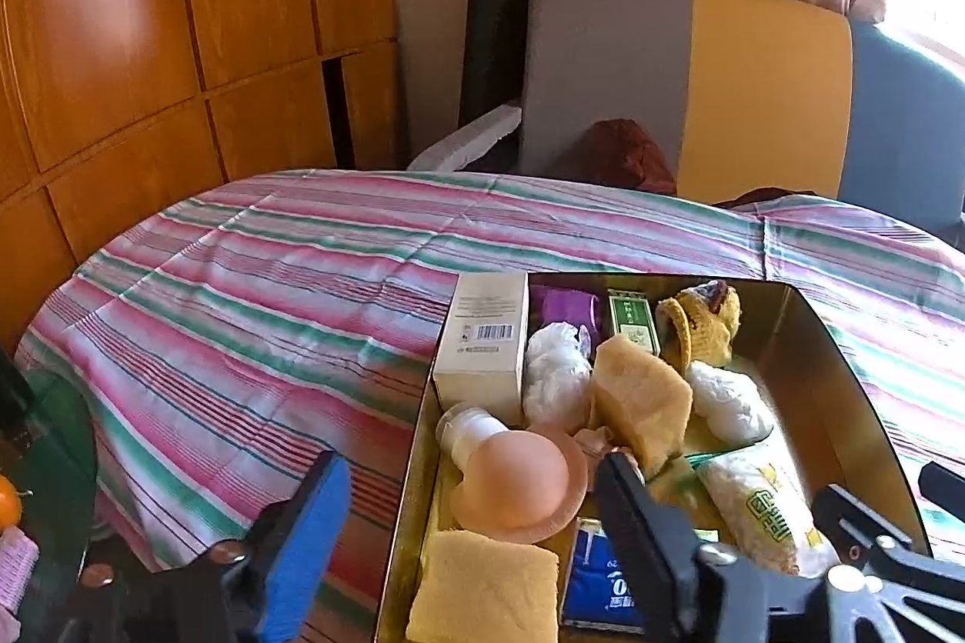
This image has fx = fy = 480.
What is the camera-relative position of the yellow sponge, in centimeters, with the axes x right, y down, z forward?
(0.7, 11.5, 18.5)
